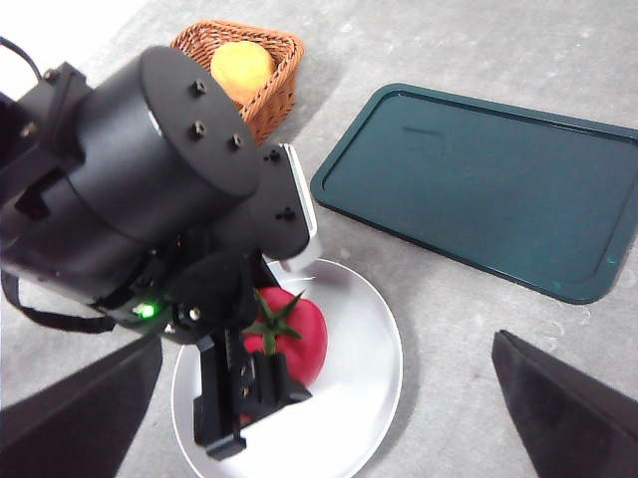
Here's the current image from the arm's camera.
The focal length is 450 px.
(1) Sideways adjustment for the plate at (359, 399)?
1: left: 2.3 cm
2: right: 2.3 cm
Solution: 2: right: 2.3 cm
(2) Would the gripper have to move left or right to meet the tomato at (300, 334)?
1: left
2: right
Solution: 1: left
(3) How far should I advance the hand so its fingertips are level with the plate at (359, 399)?
1: 15.5 cm
2: 29.5 cm
Solution: 1: 15.5 cm
